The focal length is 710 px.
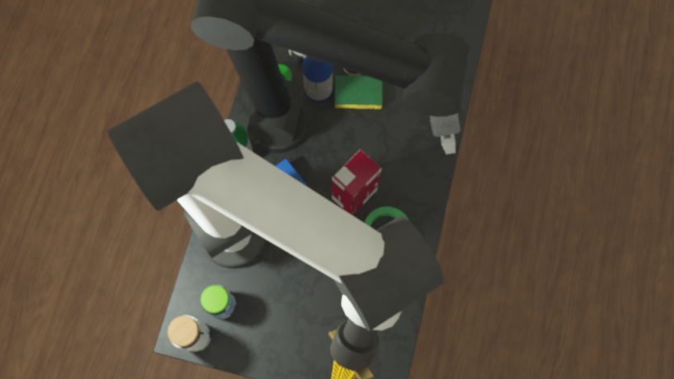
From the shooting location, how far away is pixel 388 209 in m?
1.557

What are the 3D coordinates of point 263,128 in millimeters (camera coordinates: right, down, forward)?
(-156, -129, 1510)

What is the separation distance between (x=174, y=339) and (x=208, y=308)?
93mm

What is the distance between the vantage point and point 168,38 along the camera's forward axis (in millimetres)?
2687

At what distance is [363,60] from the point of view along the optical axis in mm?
1175

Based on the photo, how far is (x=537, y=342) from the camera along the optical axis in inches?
93.59

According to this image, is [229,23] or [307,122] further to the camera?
[307,122]

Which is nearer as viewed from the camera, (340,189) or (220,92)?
(340,189)

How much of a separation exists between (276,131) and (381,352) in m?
0.519

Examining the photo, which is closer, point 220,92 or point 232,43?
point 232,43

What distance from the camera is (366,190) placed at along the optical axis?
4.867 feet

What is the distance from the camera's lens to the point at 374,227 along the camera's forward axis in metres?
1.570

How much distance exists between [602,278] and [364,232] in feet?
5.881

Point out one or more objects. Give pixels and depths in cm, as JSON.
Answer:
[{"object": "jar", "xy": [189, 333], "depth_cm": 136.4}, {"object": "box", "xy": [355, 182], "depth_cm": 142.4}, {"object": "bottle", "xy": [317, 79], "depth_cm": 153.4}]

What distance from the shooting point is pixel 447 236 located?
247.8cm

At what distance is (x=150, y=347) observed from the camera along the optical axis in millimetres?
2365

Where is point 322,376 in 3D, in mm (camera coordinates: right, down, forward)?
(-30, 393, 1480)

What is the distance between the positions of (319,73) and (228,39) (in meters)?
0.402
